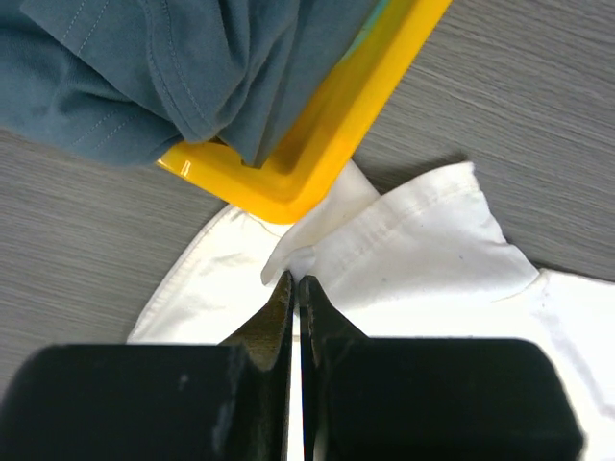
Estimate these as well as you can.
Say which is more distant from the camera: pixel (x=76, y=100) or pixel (x=563, y=81). Answer in JSON.
Answer: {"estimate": "pixel (x=563, y=81)"}
What distance separates pixel (x=446, y=123) from the camera, in cm? Answer in JSON.
Answer: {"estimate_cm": 22.5}
Where along the depth axis is pixel (x=49, y=148), counting from the camera, in cm? Answer in JSON.
Answer: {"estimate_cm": 22.6}
What's the camera's distance to pixel (x=200, y=182), in cm? Answer in JSON.
Answer: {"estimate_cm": 17.3}
